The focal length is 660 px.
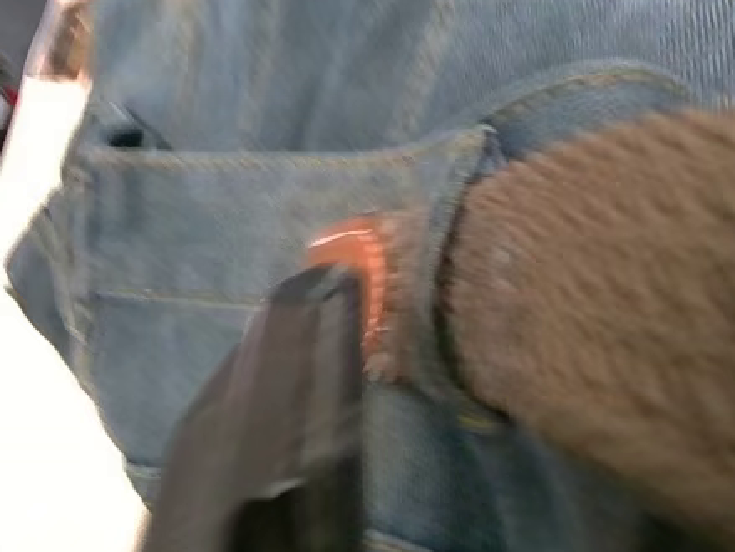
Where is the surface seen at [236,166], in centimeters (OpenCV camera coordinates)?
(-3.4, -2.9, 17.1)

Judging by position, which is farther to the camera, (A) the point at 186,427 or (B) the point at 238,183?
(B) the point at 238,183

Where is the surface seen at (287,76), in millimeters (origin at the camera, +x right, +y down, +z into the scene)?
(-21, -54, 177)

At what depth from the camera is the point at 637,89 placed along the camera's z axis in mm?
97

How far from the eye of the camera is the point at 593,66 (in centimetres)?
10.4

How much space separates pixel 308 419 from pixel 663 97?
2.75 inches

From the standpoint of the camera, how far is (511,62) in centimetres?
11.7

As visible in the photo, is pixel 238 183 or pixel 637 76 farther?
pixel 238 183

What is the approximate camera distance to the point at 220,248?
0.173 metres

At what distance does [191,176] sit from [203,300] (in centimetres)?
3.5

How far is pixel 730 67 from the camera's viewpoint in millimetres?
89

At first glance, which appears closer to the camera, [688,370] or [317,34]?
[688,370]

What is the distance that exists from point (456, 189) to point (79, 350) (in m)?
0.161

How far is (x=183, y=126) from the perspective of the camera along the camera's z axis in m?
0.204

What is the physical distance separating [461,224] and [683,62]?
43mm

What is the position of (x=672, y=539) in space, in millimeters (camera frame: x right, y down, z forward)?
(29, 25, 62)

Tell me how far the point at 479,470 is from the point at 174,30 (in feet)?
0.592

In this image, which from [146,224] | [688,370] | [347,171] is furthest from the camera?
[146,224]

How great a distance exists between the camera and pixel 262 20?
18.5cm

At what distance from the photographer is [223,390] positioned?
7.0cm

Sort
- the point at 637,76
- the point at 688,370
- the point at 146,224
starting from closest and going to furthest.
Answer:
the point at 688,370, the point at 637,76, the point at 146,224

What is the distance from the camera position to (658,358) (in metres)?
0.064

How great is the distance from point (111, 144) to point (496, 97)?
0.141m
